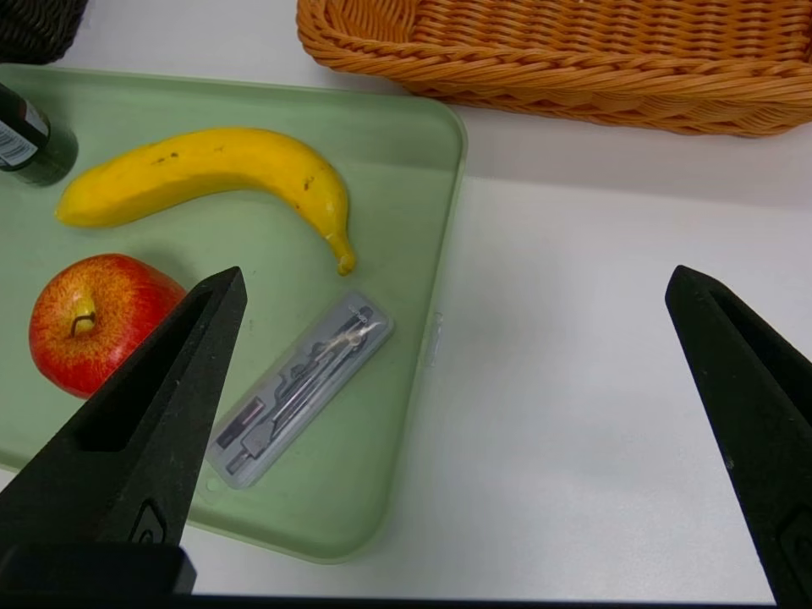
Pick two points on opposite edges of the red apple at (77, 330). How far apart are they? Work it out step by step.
Actual size ≈ 7.2 cm
Endpoints: (40, 371), (142, 262)
Size in pixels = √((142 - 40)² + (371 - 262)²) = 149 px
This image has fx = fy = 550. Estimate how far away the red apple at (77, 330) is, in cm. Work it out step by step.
Distance from the camera = focal length × actual size / size in pixels = 550 × 7.2 / 149 = 26.6 cm
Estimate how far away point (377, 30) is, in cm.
31.9
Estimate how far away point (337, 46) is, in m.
0.269
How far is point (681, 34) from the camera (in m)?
0.313
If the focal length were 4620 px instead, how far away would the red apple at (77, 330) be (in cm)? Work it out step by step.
Distance from the camera = focal length × actual size / size in pixels = 4620 × 7.2 / 149 = 223.2 cm
